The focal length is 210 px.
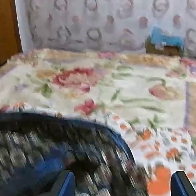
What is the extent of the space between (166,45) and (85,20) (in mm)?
783

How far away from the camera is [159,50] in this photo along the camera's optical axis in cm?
162.9

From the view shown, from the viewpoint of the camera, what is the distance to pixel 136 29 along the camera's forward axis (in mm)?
1824

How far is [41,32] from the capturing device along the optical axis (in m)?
2.11

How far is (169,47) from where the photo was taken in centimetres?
160.1

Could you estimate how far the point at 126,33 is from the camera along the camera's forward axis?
1.87 m

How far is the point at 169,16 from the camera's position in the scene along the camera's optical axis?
1684 mm

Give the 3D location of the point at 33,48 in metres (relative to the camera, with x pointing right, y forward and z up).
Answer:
(-0.706, 2.237, 0.552)

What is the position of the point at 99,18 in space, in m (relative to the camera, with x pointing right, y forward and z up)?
(0.004, 1.875, 0.724)

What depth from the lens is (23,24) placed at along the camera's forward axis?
2110mm

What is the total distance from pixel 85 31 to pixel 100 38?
15.9 cm

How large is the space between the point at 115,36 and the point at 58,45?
59.5cm

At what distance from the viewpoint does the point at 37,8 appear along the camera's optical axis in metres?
1.99

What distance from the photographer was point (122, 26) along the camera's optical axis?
1.85 m

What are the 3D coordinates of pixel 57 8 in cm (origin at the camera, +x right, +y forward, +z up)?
(-40.6, 193.3, 87.5)
